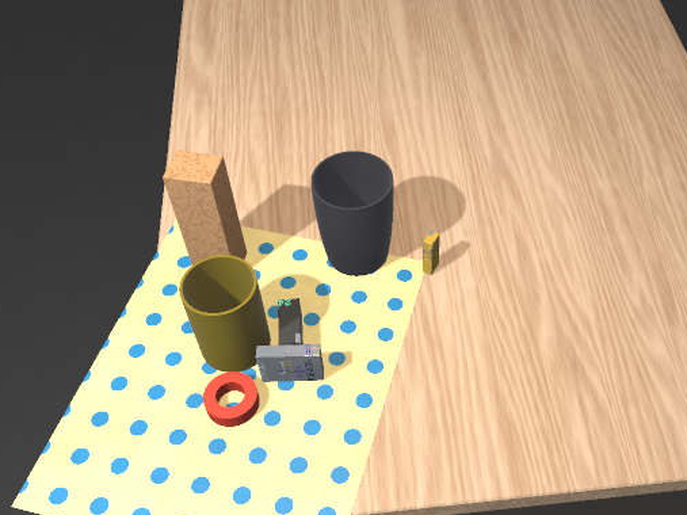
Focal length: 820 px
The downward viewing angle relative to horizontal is 50 deg.
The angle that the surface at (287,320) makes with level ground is 0 deg.
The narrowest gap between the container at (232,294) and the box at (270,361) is 1.2cm.
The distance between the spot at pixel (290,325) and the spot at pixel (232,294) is 8.0cm.
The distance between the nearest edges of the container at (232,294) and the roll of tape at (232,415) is 1.1cm.
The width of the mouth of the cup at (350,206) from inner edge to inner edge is 9.0cm.
